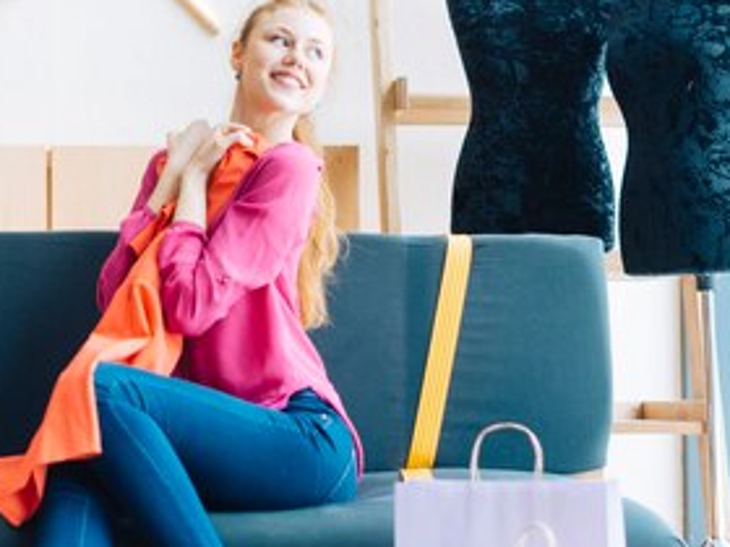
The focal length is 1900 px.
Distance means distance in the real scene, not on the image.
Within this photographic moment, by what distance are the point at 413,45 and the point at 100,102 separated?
2.55ft

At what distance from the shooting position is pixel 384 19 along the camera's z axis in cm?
441

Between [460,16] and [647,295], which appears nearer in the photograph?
[460,16]

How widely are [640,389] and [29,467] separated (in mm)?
2445

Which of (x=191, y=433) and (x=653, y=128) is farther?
(x=653, y=128)

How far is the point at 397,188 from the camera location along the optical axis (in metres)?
4.41

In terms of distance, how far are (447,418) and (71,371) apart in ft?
2.37

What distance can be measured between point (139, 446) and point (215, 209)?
19.2 inches

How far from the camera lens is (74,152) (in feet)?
13.9

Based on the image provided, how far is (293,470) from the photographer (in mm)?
2644

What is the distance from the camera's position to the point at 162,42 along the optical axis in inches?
180

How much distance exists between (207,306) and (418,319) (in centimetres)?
49

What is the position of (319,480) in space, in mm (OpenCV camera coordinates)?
(-64, 290, 2675)

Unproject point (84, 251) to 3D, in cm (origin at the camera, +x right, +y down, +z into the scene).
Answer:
(-45, -4, 302)

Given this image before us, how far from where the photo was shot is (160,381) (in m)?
2.57

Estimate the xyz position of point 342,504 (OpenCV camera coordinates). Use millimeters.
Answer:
(-32, 328, 2719)

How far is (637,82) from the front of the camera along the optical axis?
10.9ft

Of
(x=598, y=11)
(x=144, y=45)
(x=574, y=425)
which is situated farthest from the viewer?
(x=144, y=45)

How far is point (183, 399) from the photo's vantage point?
101 inches

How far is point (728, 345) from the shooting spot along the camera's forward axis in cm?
455

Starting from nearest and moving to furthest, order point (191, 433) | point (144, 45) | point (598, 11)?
1. point (191, 433)
2. point (598, 11)
3. point (144, 45)

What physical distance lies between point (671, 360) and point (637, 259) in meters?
1.40

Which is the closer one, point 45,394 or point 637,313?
point 45,394
